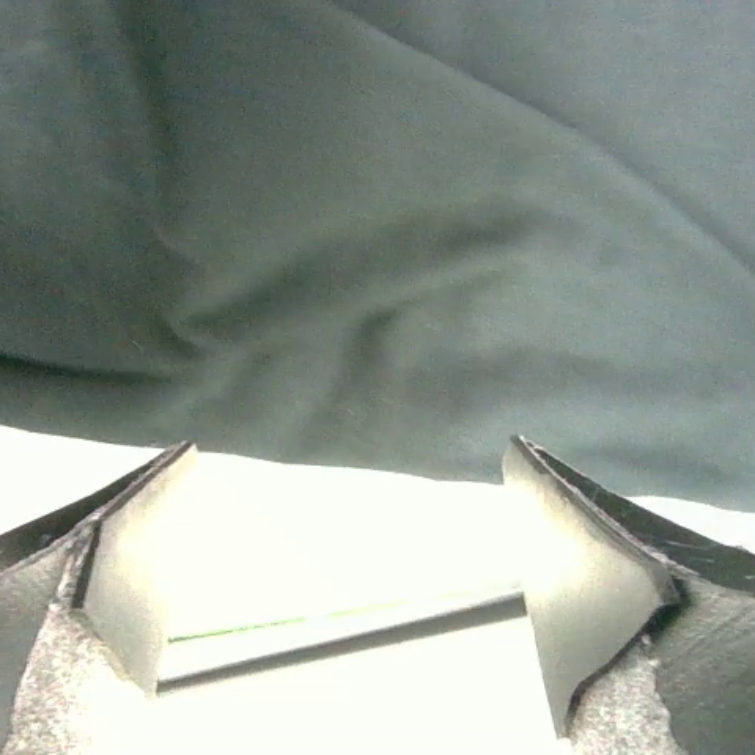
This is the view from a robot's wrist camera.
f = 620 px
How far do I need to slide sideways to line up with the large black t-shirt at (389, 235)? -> 11 mm to the right
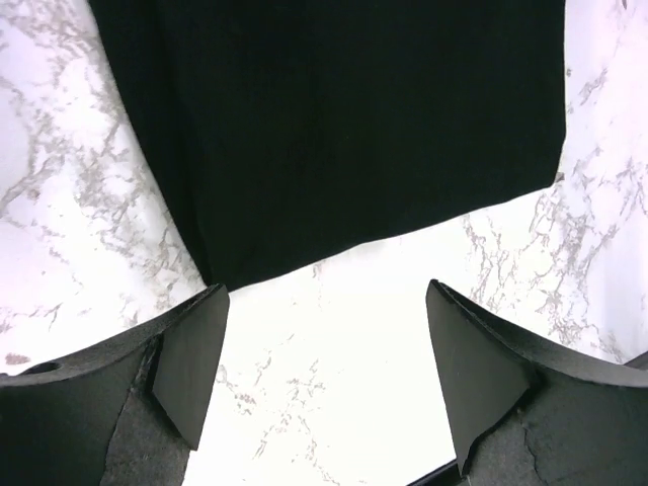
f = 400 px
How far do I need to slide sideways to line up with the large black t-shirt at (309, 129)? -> 10 mm to the left
